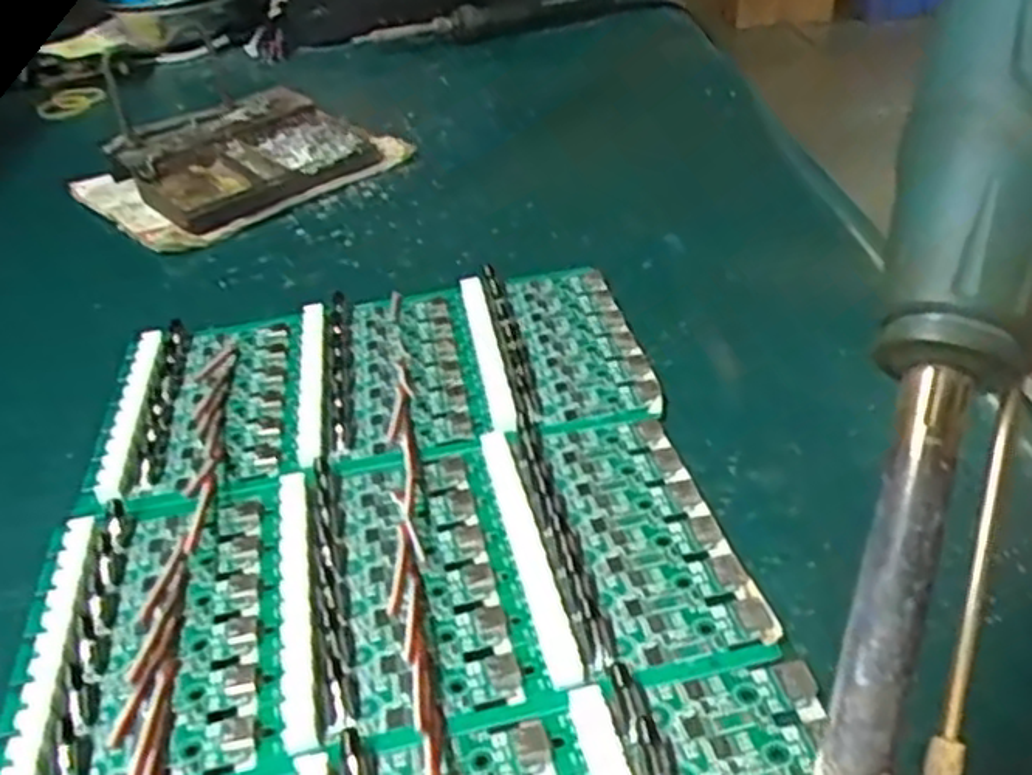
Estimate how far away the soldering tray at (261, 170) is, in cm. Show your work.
Opposite edges: (105, 218), (394, 136)
Real size ~ 16.4 cm
Apparent size = sqrt((394 - 105)**2 + (218 - 136)**2) = 300 px
Focal length ~ 950 px
Distance from the camera = focal length * real size / apparent size = 950 * 16.4 / 300 = 51.9 cm
